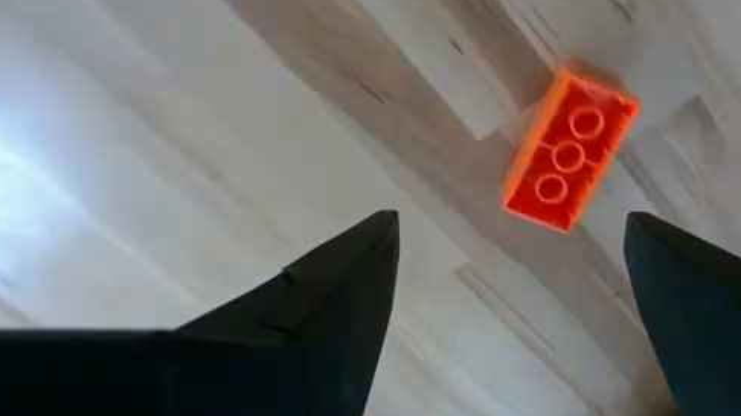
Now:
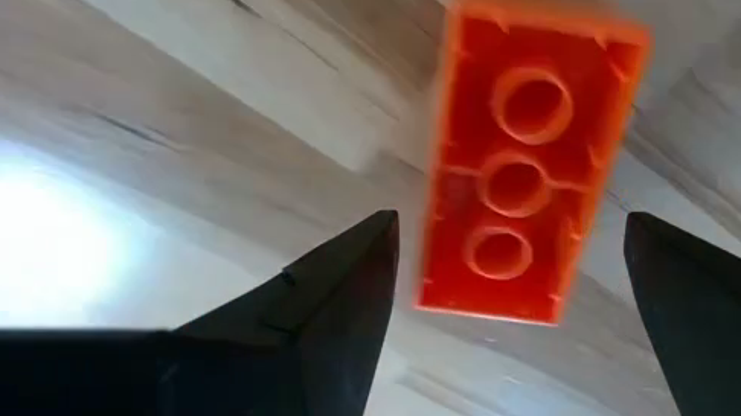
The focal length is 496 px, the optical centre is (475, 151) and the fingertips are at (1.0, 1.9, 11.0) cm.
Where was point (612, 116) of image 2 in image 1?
[617, 135]
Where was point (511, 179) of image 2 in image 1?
[567, 153]
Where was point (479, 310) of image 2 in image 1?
[533, 216]
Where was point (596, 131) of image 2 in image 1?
[609, 140]
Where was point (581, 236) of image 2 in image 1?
[591, 188]
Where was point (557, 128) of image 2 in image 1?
[594, 135]
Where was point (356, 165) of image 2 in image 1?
[480, 137]
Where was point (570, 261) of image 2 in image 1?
[584, 198]
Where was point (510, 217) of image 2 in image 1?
[562, 171]
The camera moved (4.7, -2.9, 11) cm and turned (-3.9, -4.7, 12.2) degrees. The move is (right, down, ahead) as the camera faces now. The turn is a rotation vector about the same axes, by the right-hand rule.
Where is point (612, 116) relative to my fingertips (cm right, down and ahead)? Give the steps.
Match in image 1: (617, 135)
Lens distortion: small
Without the rotation = (617, 135) rotated by (3.9, 4.7, -12.2) degrees = (652, 65)
Parallax in y = 65 − 116 = -51 px
Pixels from centre = 65 − 151 = -86 px
Depth = (focal length × move down − pixels from centre × move ahead) ÷ parallax = (496 × (-2.9) − (-86) × 11) ÷ (-51) = (-1438.4 − (-946)) ÷ (-51) = -492.4 ÷ (-51) = 9.7 cm
Right of the camera = (x − centre x) × depth ÷ focal length = (612 − 475) × 9.7 ÷ 496 = 2.7 cm
Down from the camera = (y − centre y) × depth ÷ focal length = (116 − 151) × 9.7 ÷ 496 = -0.7 cm
Offset = (right, down, depth) − fingertips = (2.7, -0.7, 9.7) − (1.0, 1.9, 11.0) = (1.7, -2.6, -1.3) cm
Between the fingers? no
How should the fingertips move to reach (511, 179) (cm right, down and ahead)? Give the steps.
Match in image 1: (567, 153)
Lens distortion: small
Without the rotation = (567, 153) rotated by (3.9, 4.7, -12.2) degrees = (605, 95)
Parallax in x = 605 − 511 = 94 px
Pixels from centre = 605 − 475 = 130 px
Depth = (focal length × move right − pixels from centre × move ahead) ÷ parallax = (496 × 4.7 − 130 × 11) ÷ 94 = (2331.2 − 1430) ÷ 94 = 901.2 ÷ 94 = 9.6 cm
Right of the camera = (x − centre x) × depth ÷ focal length = (511 − 475) × 9.6 ÷ 496 = 0.7 cm
Down from the camera = (y − centre y) × depth ÷ focal length = (179 − 151) × 9.6 ÷ 496 = 0.5 cm
Offset = (right, down, depth) − fingertips = (0.7, 0.5, 9.6) − (1.0, 1.9, 11.0) = (-0.3, -1.4, -1.4) cm
Between the fingers? maybe
